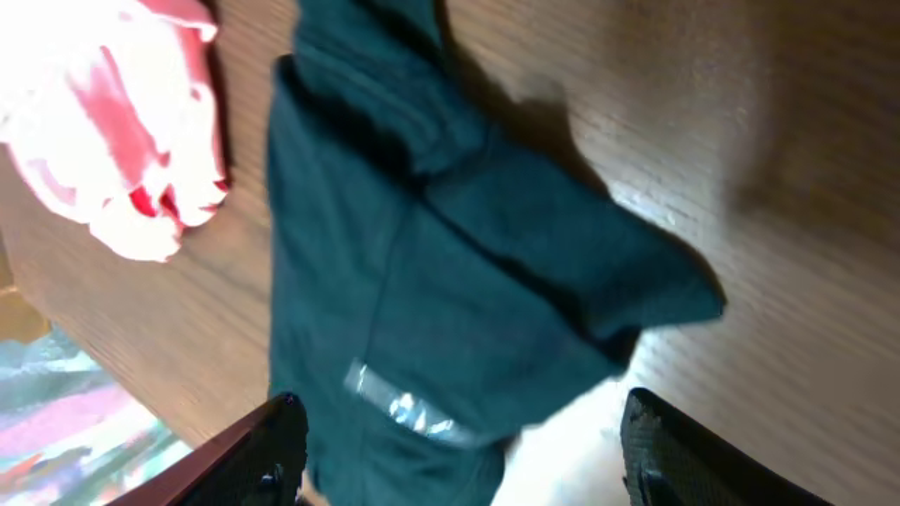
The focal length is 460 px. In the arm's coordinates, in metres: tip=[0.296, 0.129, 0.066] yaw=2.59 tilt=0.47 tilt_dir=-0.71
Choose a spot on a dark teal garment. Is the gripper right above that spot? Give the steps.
Dark teal garment: pixel (450, 267)
Where the gripper would land: (526, 311)
Gap right in the image ≈ -0.023 m
Gap up in the image ≈ 0.011 m
Image right, in the arm's axes = (cos(yaw), sin(yaw)) = (cos(2.59), sin(2.59)) = (-0.852, 0.524)
Image up, in the arm's axes = (-sin(yaw), cos(yaw)) = (-0.524, -0.852)
Move = gap right × image right + gap up × image up = -0.023 × (-0.852, 0.524) + 0.011 × (-0.524, -0.852) = (0.014, -0.021) m
New position = tip + move = (0.296, 0.129) + (0.014, -0.021) = (0.310, 0.108) m
Distance to move = √(0.014² + (-0.021)²) = 0.025 m
Lined up (within 0.02 m)? 0.025 ≥ 0.02, so no
